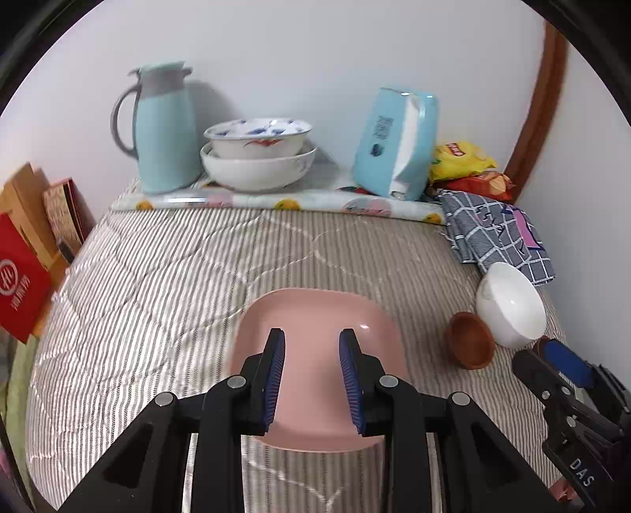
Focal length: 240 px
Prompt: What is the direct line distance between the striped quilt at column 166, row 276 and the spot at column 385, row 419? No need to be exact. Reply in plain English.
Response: The real-world distance between the striped quilt at column 166, row 276 and the spot at column 385, row 419 is approximately 29 cm.

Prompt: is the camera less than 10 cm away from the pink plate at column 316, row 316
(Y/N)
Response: N.

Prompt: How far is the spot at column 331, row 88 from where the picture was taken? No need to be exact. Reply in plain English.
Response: From the lens, the spot at column 331, row 88 is about 37 cm away.

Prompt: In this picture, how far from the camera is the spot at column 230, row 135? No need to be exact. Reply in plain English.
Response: Measured from the camera, the spot at column 230, row 135 is 38 cm away.

